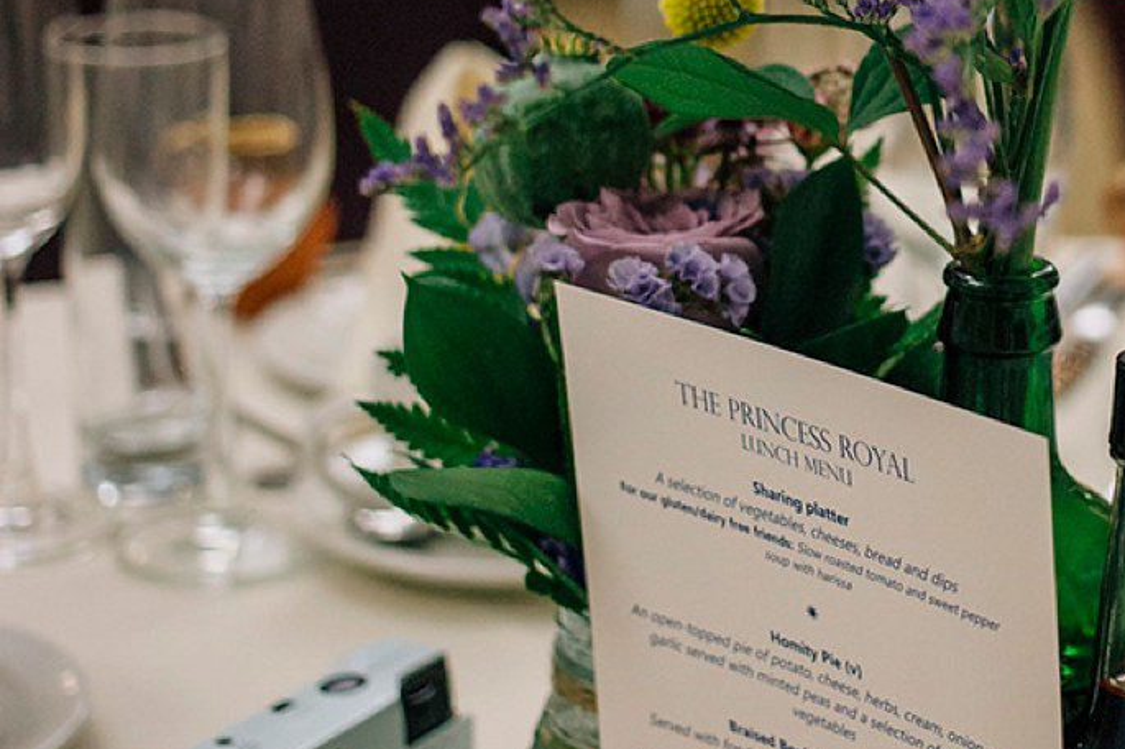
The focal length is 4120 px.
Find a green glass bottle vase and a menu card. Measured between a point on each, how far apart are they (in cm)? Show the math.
Green glass bottle vase: pixel (1020, 391), depth ≈ 86.0 cm
Menu card: pixel (840, 716), depth ≈ 89.5 cm
Offset across the image ≈ 8.3 cm
Depth offset = 89.5 - 86.0 = 3.5 cm
Distance = √(offset across the image² + depth offset²) = √(8.3² + 3.5²) = 9.0 cm
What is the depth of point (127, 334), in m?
1.343
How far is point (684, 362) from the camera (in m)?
0.896
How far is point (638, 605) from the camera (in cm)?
92.8
